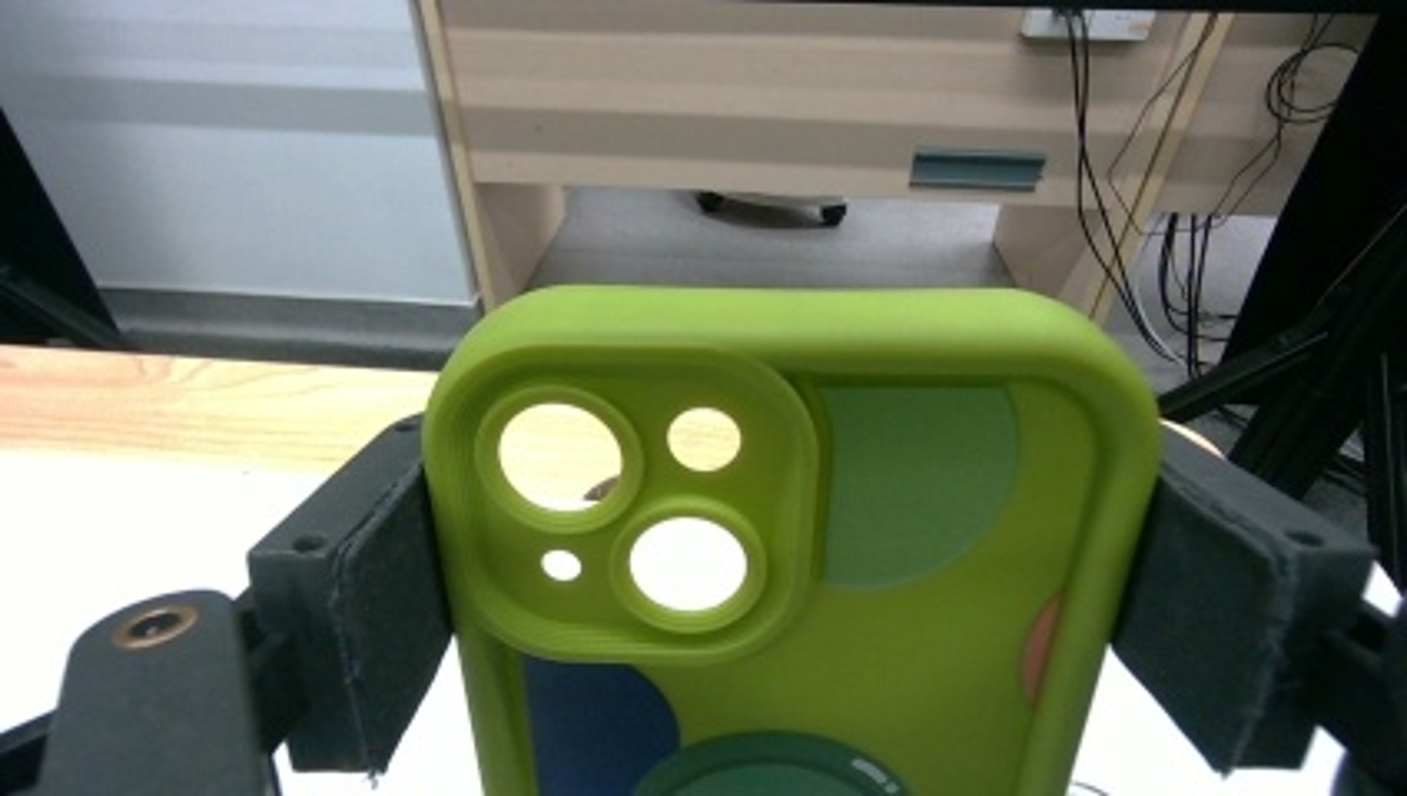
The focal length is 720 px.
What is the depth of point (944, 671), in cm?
8.4
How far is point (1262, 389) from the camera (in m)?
1.02
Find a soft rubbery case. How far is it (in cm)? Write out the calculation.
Position in the image: (917, 502)
Endpoints: (443, 542), (1133, 542)
Span in pixels = 1133 - 443 = 690 px
Physical span ≈ 7.5 cm
Depth = focal length * physical span / span in pixels = 720 * 7.5 / 690 = 7.8 cm
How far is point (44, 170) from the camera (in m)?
1.35
